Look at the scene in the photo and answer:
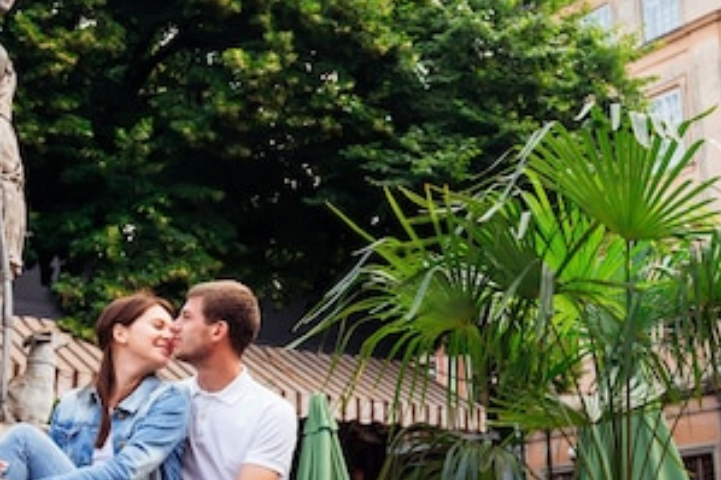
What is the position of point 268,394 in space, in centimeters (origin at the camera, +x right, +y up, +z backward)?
(-27, -45, -356)

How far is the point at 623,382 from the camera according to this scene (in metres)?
5.05

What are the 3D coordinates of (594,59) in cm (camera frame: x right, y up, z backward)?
(290, 224, -1513)

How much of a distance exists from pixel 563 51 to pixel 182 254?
532 centimetres

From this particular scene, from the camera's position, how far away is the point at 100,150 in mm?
12750

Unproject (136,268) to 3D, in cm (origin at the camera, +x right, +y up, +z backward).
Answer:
(-224, -29, -1217)

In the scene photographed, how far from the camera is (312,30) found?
42.8 feet

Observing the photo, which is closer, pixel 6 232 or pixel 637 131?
pixel 637 131

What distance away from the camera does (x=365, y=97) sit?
1390cm

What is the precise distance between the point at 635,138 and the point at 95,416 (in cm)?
250

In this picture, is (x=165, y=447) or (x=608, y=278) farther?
(x=608, y=278)

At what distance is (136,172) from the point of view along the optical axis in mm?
12684

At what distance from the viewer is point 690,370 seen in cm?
518

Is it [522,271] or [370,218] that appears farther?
[370,218]

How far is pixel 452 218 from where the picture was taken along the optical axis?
16.4ft

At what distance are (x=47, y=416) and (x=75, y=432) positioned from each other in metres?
5.78

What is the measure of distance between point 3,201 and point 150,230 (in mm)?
4919

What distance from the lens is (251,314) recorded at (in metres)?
3.60

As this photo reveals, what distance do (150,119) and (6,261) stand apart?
6.10 m

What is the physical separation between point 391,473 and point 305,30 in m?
8.33

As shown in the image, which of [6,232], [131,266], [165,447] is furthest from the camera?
[131,266]

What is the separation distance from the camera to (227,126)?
12780 mm

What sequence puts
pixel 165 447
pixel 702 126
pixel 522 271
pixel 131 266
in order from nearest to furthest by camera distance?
pixel 165 447 < pixel 522 271 < pixel 131 266 < pixel 702 126
